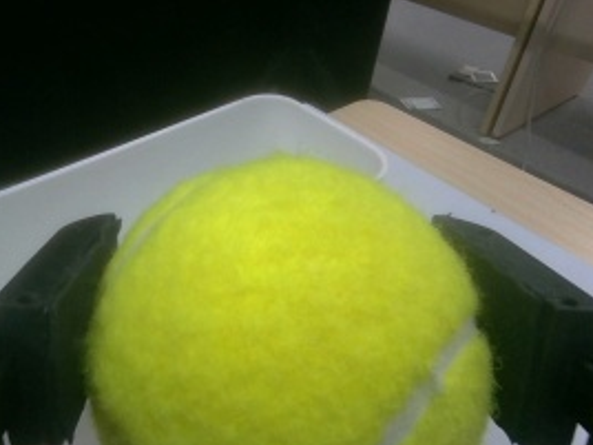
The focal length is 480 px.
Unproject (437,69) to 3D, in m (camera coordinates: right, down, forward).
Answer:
(0.582, -0.645, 2.108)

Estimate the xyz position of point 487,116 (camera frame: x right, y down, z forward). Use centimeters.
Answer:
(62.9, -35.6, 169.6)

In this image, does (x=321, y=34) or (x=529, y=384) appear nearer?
(x=529, y=384)

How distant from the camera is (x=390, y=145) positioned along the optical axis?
46.9cm

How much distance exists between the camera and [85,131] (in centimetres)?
110.2

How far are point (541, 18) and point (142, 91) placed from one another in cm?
114.3

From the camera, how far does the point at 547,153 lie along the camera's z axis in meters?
1.68

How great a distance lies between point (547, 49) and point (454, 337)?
168.5 cm

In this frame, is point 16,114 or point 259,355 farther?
point 16,114

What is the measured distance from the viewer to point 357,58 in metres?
1.33

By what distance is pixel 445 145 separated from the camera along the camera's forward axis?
0.48 m

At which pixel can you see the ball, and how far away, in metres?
(282, 324), 0.061 metres

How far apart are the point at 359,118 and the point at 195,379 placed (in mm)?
464

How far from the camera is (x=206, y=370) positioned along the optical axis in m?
0.06

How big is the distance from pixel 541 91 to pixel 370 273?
1913mm

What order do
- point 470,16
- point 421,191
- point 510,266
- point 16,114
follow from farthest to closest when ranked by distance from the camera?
point 470,16
point 16,114
point 421,191
point 510,266

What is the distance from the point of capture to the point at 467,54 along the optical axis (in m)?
2.23

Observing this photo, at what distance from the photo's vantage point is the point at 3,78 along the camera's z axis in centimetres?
89.5
